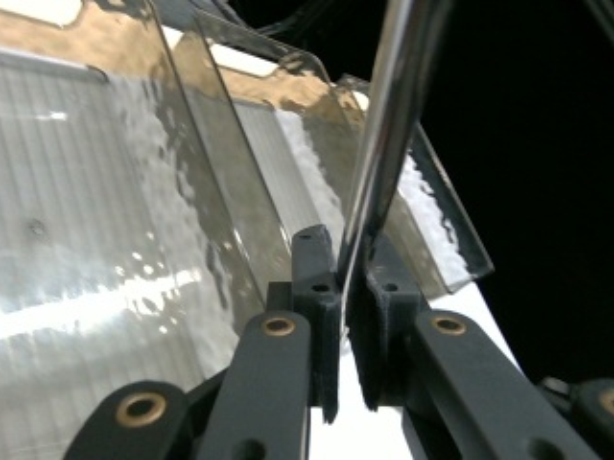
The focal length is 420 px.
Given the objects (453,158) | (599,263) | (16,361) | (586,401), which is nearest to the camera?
(586,401)

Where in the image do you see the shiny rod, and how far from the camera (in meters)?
[386, 123], 0.061 meters

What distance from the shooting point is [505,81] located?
3.790 ft

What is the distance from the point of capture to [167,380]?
9.65 inches

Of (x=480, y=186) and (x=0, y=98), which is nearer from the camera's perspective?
(x=0, y=98)

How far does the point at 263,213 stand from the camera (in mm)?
274

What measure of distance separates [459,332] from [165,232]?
0.793ft

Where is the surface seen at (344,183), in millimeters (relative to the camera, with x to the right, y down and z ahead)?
(37, -47, 412)

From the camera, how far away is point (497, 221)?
1.182 m

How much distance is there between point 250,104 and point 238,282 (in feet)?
0.838

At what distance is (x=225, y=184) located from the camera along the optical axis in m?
0.295

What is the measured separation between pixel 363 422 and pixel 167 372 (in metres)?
0.185

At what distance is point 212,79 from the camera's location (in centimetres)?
29.7

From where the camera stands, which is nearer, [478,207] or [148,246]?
[148,246]

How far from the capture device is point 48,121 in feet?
0.867

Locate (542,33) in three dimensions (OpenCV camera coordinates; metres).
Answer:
(0.622, -0.521, 1.099)

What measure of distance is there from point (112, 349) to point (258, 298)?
8.7 centimetres

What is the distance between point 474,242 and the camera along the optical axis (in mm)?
529
